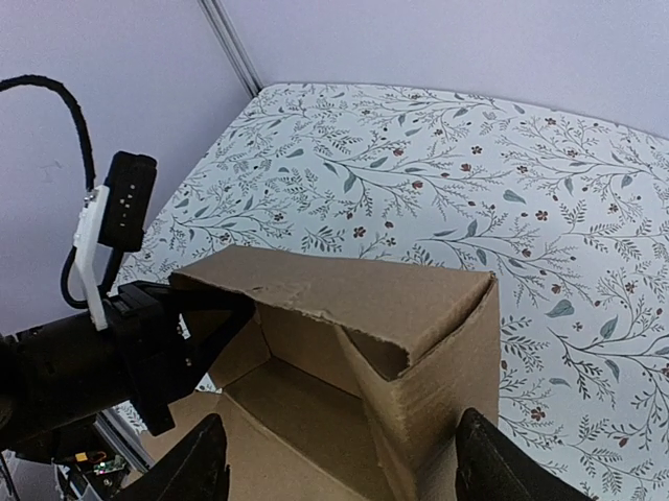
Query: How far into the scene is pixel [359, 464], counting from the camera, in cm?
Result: 15.6 cm
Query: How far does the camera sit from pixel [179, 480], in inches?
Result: 2.4 in
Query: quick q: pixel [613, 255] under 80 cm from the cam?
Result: yes
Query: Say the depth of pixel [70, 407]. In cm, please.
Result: 13.8 cm
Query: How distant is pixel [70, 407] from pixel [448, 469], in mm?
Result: 182 mm
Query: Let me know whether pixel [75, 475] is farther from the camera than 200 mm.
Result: yes
